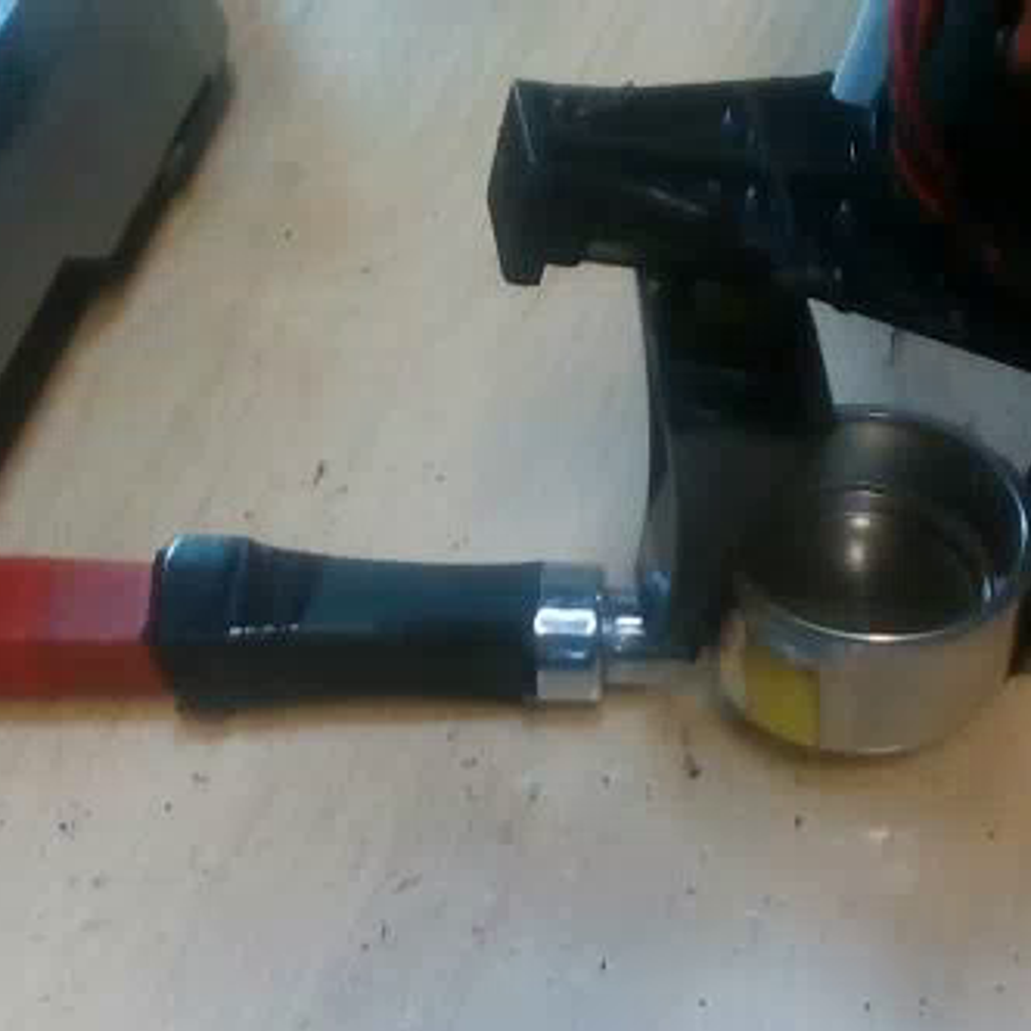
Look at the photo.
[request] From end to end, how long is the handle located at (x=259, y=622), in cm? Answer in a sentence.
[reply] The length of the handle located at (x=259, y=622) is about 6.9 centimetres.
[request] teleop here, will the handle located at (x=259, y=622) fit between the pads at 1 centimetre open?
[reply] no
